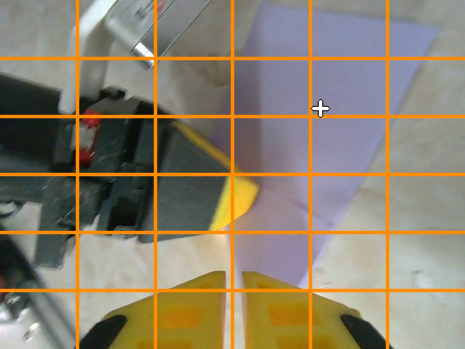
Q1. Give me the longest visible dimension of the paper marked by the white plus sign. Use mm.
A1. 151

